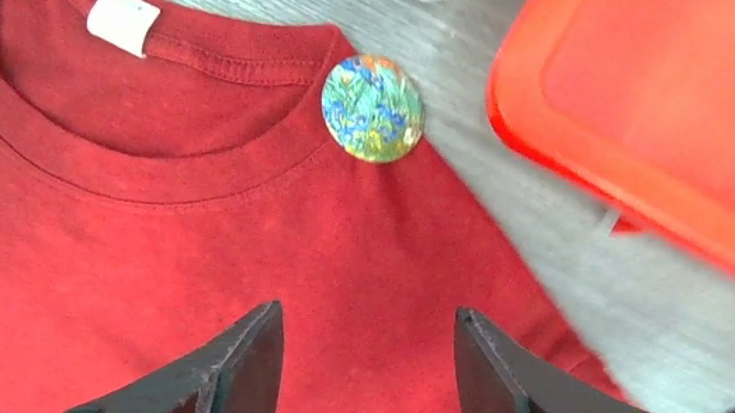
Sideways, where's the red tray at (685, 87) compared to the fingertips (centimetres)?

12.8 centimetres to the right.

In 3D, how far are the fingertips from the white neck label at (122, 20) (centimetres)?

~16.9 centimetres.

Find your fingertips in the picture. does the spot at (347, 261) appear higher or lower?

Higher.

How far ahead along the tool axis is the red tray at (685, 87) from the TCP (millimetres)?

~114 millimetres.

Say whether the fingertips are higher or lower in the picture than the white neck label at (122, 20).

Lower.

